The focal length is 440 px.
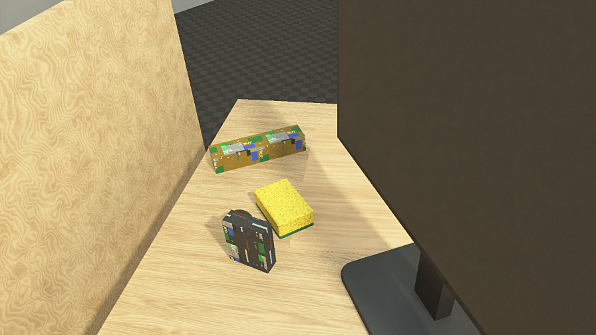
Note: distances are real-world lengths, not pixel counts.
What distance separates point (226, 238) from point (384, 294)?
0.256 m

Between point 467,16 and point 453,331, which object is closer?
point 467,16

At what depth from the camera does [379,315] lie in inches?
24.26

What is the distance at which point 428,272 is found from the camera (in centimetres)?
58.8

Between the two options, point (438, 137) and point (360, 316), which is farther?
point (360, 316)

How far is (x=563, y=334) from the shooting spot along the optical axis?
1.164ft

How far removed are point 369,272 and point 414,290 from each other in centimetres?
7.1

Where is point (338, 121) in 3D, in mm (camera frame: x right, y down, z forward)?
(70, -80, 761)

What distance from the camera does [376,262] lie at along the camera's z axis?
0.690 meters

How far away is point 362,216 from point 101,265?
1.664 ft

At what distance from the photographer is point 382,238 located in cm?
74.0

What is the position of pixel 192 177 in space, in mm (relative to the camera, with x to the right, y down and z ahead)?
(-216, 21, 898)

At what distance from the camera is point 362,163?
698mm

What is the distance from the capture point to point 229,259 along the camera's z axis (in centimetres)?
72.4

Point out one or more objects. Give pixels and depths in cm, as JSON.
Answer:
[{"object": "box", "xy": [249, 240], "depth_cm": 66.5}, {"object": "sponge", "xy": [284, 208], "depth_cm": 76.1}]

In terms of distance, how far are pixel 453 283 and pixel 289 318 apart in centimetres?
24.3

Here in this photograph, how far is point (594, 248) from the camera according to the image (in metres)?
0.306

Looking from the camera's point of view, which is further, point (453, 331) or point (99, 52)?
point (99, 52)
